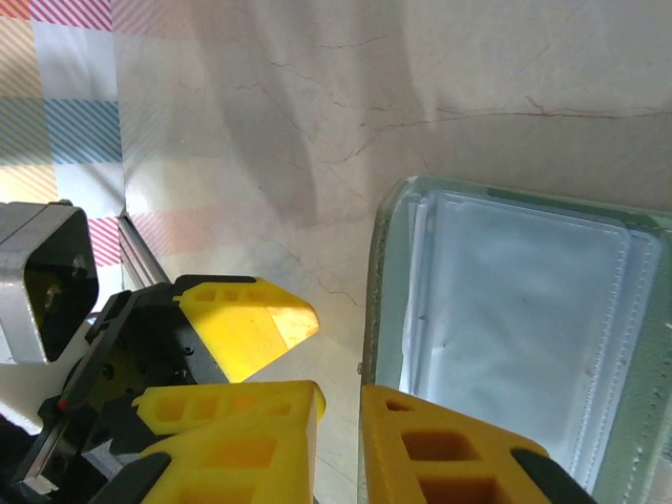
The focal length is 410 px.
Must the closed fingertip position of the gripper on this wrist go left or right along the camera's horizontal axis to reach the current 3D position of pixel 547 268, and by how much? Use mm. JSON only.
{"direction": "right", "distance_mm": 62}

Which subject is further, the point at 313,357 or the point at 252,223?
the point at 252,223

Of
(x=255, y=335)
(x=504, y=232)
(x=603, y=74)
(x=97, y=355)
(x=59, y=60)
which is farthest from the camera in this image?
(x=59, y=60)

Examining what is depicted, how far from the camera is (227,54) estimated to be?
0.261 meters

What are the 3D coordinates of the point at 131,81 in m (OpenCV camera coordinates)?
(-0.219, -0.189, 0.450)

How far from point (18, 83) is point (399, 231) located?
576 millimetres

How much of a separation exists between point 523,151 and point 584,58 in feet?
0.090

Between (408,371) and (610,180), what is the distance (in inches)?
3.86

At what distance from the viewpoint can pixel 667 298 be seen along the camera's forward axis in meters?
0.100

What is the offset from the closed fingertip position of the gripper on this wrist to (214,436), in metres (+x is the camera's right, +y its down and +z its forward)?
(-0.021, -0.004, -0.023)

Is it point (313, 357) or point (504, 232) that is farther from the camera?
point (313, 357)

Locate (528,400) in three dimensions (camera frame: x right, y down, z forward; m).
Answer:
(0.063, 0.047, 0.131)

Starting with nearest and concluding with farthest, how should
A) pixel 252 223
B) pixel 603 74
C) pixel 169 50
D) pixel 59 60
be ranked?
1. pixel 603 74
2. pixel 252 223
3. pixel 169 50
4. pixel 59 60

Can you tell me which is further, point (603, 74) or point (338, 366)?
point (338, 366)

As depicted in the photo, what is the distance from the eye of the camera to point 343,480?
236 mm

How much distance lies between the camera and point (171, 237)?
1.405 ft

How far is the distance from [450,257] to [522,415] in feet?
0.184

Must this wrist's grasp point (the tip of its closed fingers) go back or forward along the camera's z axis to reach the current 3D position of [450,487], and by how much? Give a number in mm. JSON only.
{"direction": "back", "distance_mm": 34}

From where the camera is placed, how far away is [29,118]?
523 mm

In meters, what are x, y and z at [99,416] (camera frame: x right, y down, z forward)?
(-0.080, 0.056, 0.141)

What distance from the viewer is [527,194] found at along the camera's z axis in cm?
12.2

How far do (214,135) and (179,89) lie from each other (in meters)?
0.077

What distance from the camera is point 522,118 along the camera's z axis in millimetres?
121

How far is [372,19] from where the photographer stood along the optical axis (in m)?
0.160

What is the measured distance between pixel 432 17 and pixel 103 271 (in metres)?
0.679

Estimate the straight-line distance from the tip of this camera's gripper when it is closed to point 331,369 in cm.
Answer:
13.6

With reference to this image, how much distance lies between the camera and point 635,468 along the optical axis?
111mm
